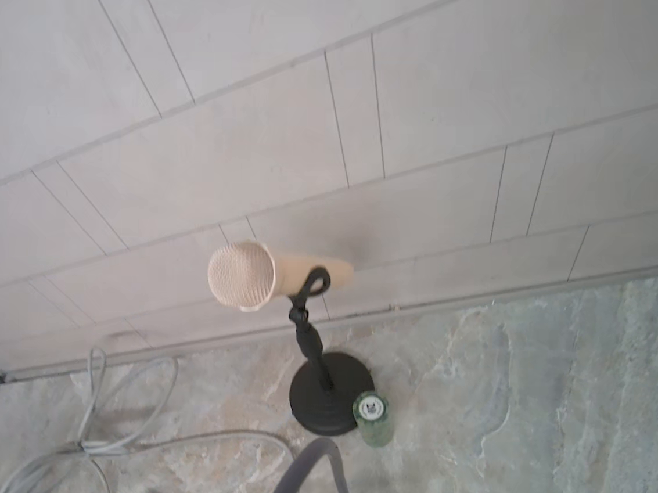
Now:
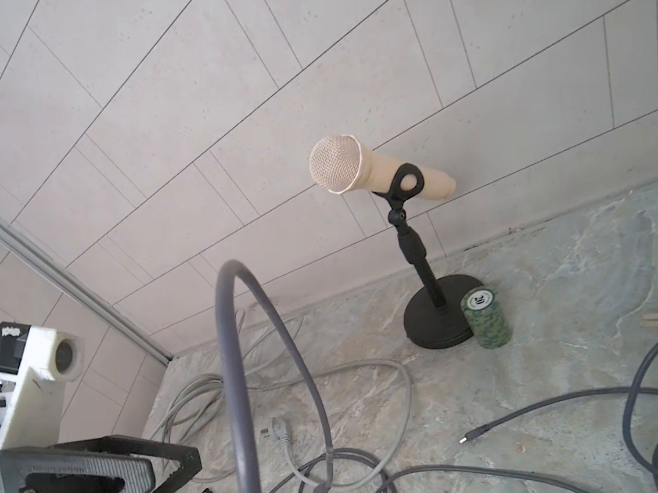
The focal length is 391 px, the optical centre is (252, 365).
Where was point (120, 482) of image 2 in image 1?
moved
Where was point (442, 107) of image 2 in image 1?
[350, 186]
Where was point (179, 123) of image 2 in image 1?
[8, 118]
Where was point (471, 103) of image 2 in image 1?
[377, 190]
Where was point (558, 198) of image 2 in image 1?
[435, 287]
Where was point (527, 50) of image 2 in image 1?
[437, 155]
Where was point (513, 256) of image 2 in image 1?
[395, 342]
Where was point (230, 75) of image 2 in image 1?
[91, 79]
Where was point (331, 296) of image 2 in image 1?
[210, 342]
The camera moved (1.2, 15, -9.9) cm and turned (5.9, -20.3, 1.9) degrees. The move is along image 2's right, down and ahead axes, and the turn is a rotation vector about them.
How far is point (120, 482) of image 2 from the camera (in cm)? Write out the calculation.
Same point in image 1: it moved, so can't triangulate
Depth by eye ≈ 21.9 cm
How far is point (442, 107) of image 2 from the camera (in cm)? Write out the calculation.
Same point in image 1: (350, 186)
Lens distortion: small, but non-square pixels can throw off triangulation
Depth by eye ≈ 47.9 cm
